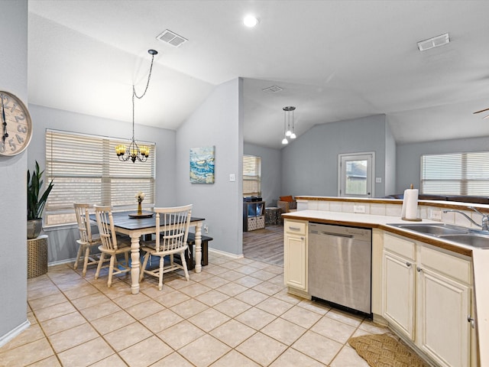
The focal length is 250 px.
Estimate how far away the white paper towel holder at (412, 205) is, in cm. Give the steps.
Endpoints: (411, 184), (414, 221)
Actual span: about 34.4 cm
Apparent span = sqrt((414 - 411)^2 + (221 - 184)^2) = 37 px
Depth = focal length * actual span / apparent span = 250 * 34.4 / 37 = 232.4 cm
